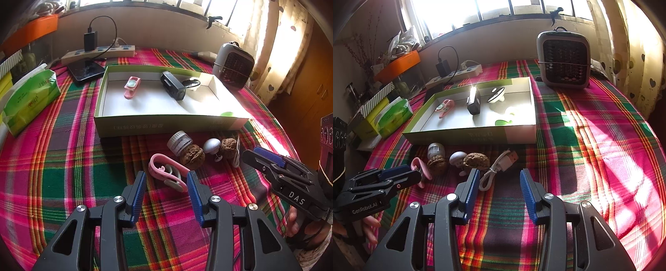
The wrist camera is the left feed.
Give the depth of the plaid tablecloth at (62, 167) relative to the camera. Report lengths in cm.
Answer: 11.4
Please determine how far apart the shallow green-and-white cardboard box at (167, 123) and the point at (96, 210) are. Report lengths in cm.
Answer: 12.1
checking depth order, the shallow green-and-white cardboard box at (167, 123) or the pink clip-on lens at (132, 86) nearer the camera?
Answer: shallow green-and-white cardboard box
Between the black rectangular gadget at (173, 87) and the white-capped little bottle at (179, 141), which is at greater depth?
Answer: black rectangular gadget
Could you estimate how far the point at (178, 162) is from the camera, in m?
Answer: 0.154
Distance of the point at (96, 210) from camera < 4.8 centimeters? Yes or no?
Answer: No
